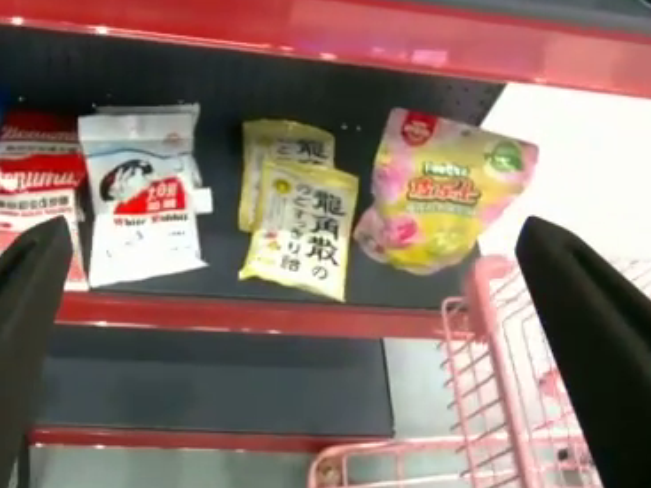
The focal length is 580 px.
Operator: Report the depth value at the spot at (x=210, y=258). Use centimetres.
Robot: 72.0
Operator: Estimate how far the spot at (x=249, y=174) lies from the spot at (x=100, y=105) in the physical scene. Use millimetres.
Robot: 239
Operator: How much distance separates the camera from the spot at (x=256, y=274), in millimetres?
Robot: 708
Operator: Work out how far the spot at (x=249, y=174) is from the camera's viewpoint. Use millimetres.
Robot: 789
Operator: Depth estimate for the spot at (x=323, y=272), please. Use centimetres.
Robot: 73.6
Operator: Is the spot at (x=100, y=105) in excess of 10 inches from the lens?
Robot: yep
